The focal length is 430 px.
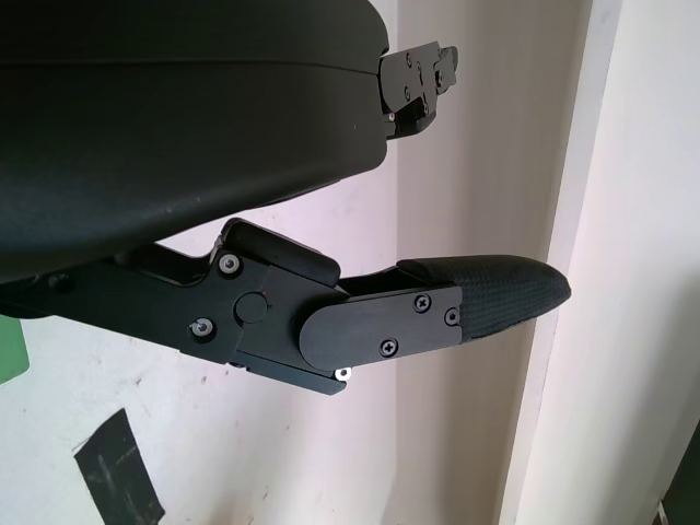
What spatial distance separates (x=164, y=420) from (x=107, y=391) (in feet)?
0.160

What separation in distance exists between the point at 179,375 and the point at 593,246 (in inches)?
20.39

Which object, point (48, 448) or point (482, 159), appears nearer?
point (48, 448)

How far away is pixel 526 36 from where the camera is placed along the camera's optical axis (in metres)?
0.464

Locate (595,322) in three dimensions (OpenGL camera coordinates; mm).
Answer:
(342, -88, -592)

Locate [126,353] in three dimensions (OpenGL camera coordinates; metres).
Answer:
(-0.109, -0.047, -0.209)

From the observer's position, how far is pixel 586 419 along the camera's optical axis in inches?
26.10

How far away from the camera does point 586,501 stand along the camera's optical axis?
73.5cm

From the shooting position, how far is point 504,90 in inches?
19.52

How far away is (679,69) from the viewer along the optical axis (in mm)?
460

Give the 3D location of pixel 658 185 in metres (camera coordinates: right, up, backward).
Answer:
(0.371, 0.088, -0.509)

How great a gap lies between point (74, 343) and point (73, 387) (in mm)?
19

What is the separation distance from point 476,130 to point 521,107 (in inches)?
2.23

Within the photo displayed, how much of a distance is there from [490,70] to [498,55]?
1.7 centimetres

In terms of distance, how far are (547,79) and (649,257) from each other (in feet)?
0.882

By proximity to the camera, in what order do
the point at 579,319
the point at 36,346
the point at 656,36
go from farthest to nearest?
the point at 579,319, the point at 656,36, the point at 36,346

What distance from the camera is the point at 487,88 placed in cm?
50.4

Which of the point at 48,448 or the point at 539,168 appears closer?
the point at 48,448

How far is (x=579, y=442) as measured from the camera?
0.683 m

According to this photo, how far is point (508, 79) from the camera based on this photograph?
19.29 inches

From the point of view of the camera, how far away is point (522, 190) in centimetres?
52.9

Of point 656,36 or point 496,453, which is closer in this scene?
point 656,36

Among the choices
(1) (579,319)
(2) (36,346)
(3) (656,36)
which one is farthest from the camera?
(1) (579,319)
